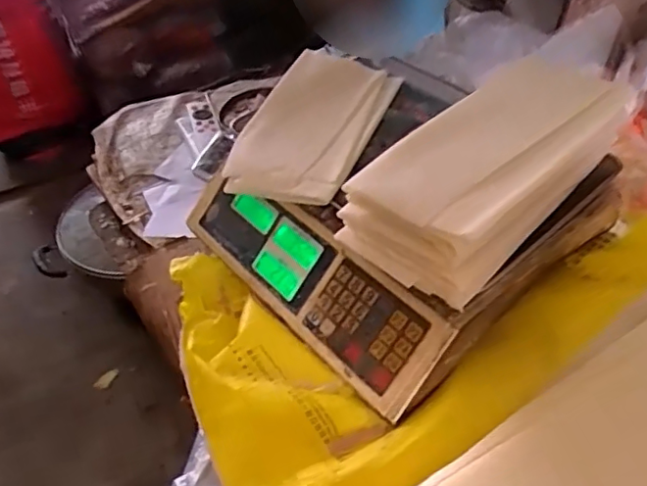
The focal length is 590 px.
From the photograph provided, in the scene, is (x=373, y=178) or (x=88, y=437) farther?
(x=88, y=437)

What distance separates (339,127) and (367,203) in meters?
0.189

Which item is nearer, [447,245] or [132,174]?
[447,245]

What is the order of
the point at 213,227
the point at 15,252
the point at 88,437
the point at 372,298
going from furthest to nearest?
the point at 15,252 > the point at 88,437 > the point at 213,227 > the point at 372,298

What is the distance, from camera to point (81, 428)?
1108 millimetres

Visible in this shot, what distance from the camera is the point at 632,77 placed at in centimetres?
74.8

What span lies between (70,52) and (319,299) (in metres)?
1.314

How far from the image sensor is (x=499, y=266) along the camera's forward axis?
0.457 metres

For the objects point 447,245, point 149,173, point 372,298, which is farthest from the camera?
point 149,173

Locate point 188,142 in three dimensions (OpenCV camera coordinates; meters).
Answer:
(-0.200, -0.149, 0.871)

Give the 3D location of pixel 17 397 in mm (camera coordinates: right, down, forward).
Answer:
(-601, 303, 1151)

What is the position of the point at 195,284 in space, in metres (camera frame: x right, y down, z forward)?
(-0.140, 0.046, 0.643)

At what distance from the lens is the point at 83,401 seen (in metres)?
1.130

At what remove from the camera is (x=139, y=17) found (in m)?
1.540

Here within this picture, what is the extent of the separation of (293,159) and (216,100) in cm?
46.2

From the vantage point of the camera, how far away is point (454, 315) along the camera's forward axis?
0.483 metres

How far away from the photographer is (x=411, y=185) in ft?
1.525

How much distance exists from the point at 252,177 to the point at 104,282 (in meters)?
0.731

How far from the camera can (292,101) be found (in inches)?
25.69

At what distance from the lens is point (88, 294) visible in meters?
1.201

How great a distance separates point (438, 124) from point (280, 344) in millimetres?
245

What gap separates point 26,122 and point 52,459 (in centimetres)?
97.9

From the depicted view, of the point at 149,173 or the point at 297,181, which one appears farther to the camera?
the point at 149,173
